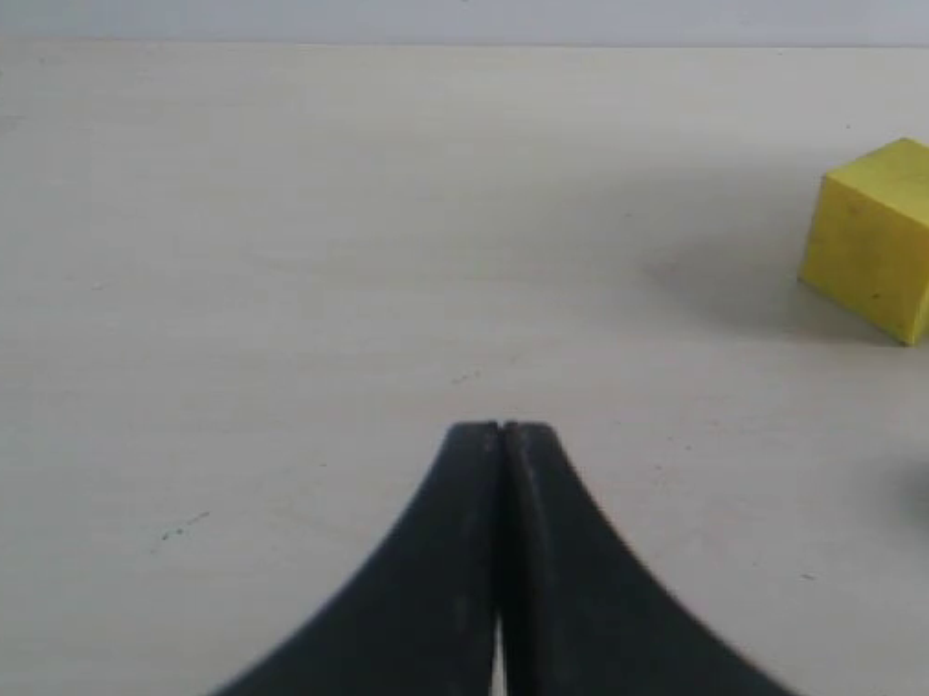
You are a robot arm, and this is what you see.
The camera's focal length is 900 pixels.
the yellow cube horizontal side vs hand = right
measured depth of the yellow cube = 14.8 inches
